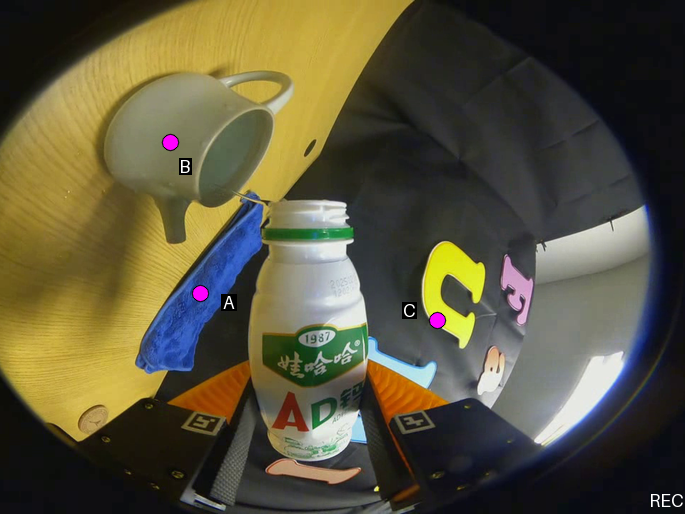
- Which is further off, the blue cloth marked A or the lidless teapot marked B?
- It would be the blue cloth.
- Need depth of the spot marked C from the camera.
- It's roughly 60.1 cm from the lens.
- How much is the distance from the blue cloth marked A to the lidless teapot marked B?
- Estimated: 28.1 cm.
